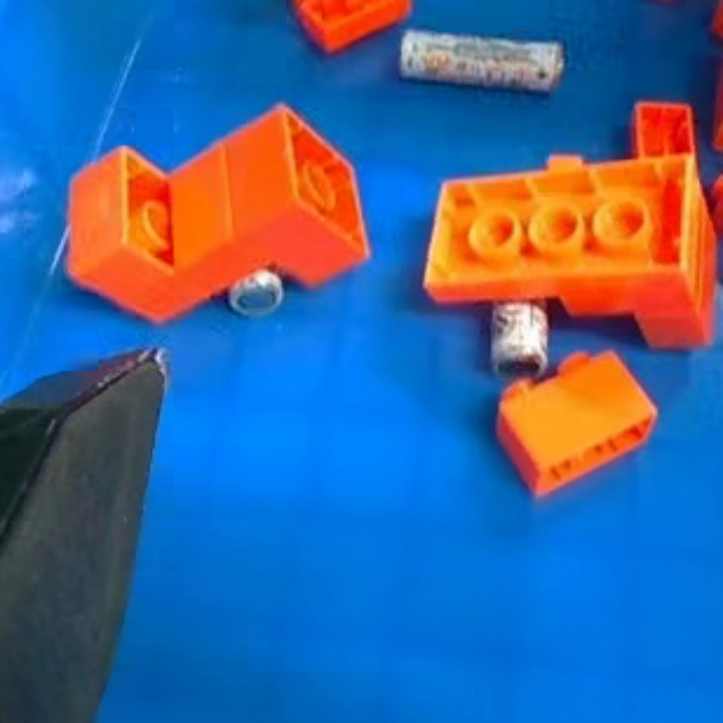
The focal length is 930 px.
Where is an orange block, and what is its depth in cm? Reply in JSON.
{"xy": [573, 421], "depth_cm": 19.8}
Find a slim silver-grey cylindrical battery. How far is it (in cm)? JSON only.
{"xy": [475, 62], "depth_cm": 25.8}
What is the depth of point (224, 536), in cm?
20.0
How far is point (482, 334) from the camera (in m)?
0.22
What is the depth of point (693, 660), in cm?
18.4
